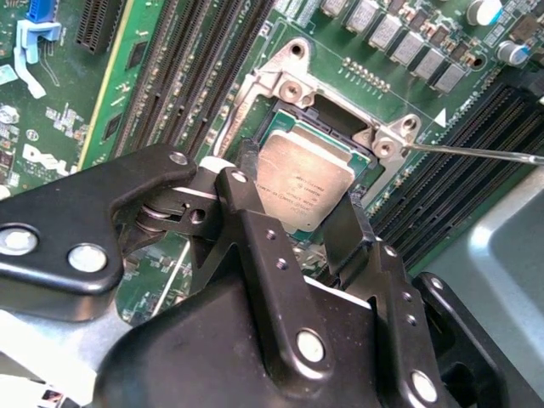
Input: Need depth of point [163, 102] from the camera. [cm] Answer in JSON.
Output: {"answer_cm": 13.5}
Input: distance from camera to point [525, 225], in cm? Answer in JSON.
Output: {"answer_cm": 15.1}
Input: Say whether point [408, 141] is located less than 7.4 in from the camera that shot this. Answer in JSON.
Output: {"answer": true}
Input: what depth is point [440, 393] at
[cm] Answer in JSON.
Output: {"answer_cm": 6.8}
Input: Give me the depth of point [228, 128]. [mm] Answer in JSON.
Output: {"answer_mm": 143}
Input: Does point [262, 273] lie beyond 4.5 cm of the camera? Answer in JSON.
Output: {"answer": true}
